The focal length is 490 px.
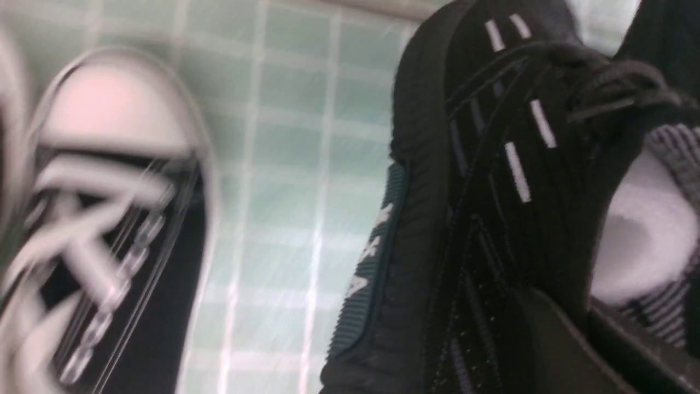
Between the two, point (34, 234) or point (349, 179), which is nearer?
point (34, 234)

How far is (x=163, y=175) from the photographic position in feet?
0.834

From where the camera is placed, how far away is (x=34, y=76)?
0.942 feet

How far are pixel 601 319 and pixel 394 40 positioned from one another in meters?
0.286

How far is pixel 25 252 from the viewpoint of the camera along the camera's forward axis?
21.9 cm

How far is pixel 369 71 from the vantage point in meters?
0.336

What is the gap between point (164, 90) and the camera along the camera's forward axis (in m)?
0.260

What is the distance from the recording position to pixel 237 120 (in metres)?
0.311

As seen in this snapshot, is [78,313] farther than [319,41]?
No

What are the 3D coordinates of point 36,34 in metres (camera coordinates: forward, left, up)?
(0.289, 0.185, 0.099)

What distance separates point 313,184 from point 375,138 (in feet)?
0.174

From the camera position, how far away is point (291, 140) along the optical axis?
319 millimetres

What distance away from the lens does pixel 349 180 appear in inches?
12.84

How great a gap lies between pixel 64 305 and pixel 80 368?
2.9 centimetres

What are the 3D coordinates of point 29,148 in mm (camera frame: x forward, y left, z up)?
(258, 168, 28)

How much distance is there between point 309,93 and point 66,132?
0.144m

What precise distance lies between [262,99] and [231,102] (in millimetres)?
20

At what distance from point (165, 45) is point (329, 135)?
0.376 ft

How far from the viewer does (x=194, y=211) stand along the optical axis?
0.268m

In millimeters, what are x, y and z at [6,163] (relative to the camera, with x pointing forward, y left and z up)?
(251, 175, 20)
